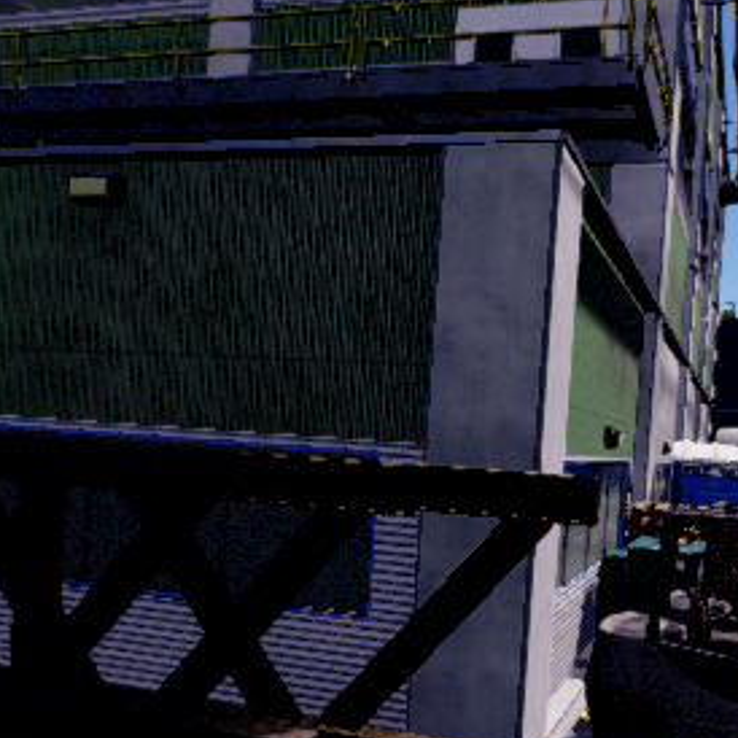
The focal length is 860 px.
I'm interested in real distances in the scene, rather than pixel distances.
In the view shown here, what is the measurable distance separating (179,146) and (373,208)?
185 cm

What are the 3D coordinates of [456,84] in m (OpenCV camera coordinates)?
(1.33, -3.92, 12.62)

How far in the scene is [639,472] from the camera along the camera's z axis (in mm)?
13880

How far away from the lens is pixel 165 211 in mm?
8553

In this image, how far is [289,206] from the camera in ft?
26.3

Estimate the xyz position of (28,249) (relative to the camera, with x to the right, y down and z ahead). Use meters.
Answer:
(-3.18, -1.09, 9.17)

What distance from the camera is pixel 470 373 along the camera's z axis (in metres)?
6.94

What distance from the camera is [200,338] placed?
8271mm

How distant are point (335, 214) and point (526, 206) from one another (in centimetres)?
178

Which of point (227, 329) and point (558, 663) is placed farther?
point (558, 663)

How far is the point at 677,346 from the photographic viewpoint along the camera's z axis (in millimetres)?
17794

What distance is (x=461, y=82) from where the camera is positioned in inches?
495

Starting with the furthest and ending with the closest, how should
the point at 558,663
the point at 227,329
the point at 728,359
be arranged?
the point at 728,359 > the point at 558,663 > the point at 227,329

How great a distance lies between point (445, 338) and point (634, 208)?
28.4 feet

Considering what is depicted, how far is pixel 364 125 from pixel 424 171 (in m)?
7.74

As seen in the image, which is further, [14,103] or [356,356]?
[14,103]

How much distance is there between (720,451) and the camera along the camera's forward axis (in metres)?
14.4

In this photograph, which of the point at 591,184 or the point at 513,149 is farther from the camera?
the point at 591,184

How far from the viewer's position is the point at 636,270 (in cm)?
1102

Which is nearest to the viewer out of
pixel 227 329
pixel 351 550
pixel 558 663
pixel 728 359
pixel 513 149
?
pixel 513 149

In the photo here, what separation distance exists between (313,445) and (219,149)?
268 cm

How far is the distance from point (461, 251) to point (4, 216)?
15.8ft

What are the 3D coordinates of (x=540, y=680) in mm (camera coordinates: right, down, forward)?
(1470, 2665, 6986)
